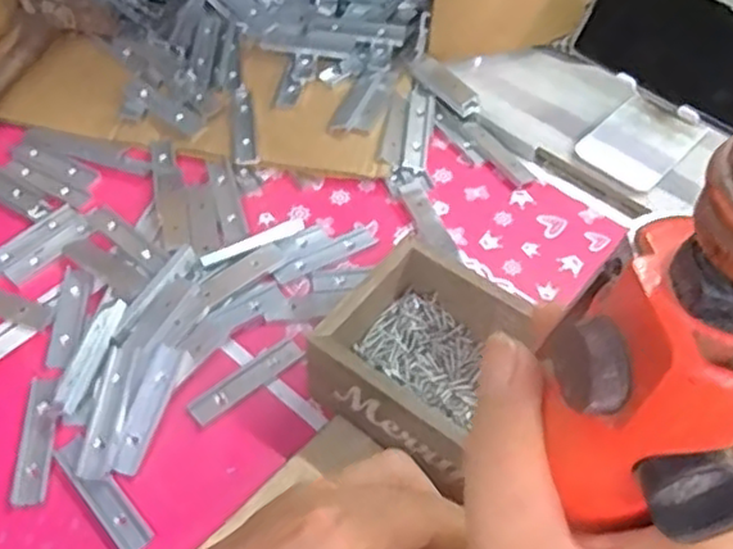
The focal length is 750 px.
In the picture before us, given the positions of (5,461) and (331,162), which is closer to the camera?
(5,461)

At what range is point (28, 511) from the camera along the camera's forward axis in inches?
16.05

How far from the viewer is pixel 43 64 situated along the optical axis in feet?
2.056

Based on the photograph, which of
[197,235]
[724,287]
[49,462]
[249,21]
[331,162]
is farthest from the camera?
[249,21]

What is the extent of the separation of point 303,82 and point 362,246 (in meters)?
0.169

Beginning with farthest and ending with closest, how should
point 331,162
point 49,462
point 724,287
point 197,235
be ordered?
1. point 331,162
2. point 197,235
3. point 49,462
4. point 724,287

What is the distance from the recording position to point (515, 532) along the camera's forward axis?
0.169 metres

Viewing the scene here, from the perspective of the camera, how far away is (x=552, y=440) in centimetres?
17.4

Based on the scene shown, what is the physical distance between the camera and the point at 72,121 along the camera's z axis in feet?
2.077

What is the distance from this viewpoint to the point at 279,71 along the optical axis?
2.079 ft

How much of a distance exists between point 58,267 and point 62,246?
19 mm

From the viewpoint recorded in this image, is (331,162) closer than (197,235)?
No

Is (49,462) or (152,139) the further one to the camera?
(152,139)

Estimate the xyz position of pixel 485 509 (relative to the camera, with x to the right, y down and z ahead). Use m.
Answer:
(0.027, 0.054, 0.172)

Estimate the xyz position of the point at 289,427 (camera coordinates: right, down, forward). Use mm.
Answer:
(-46, 92, 449)

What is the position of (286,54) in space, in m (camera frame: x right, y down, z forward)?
(-0.068, -0.188, 0.637)

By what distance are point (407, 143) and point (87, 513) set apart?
1.141ft

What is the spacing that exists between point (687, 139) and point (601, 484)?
1.635ft

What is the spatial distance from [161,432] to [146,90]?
30.2 cm

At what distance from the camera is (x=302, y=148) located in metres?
0.585

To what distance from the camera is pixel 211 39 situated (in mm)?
645

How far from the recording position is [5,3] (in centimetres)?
63.0

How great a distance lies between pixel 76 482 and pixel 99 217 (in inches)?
7.90
